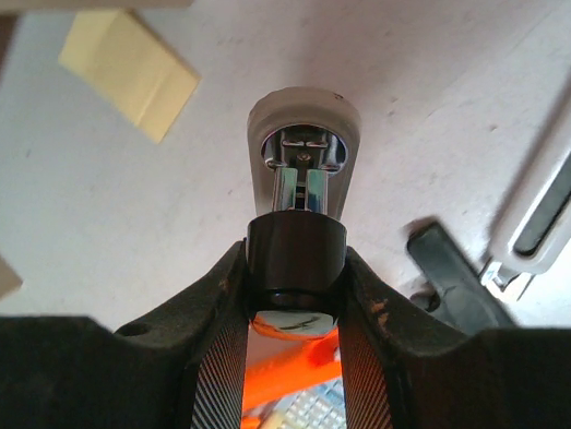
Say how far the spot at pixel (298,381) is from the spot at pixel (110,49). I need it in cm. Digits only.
21.4
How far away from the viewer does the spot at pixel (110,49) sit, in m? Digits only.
0.244
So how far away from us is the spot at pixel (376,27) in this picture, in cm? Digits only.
18.7
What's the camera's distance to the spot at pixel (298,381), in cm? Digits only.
24.1
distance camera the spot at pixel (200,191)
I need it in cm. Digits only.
26.8
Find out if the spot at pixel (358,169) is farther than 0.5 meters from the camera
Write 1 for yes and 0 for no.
0
